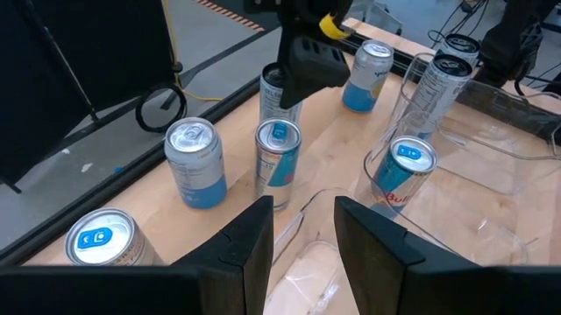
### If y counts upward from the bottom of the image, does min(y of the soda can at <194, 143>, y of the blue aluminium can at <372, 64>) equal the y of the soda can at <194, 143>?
yes

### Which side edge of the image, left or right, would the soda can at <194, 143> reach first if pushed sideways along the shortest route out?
left

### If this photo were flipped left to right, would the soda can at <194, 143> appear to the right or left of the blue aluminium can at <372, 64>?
right

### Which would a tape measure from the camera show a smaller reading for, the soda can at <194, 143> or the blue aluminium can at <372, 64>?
the soda can

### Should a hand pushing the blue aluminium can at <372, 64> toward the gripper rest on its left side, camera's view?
no

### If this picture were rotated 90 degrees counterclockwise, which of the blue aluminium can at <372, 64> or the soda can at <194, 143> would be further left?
the blue aluminium can

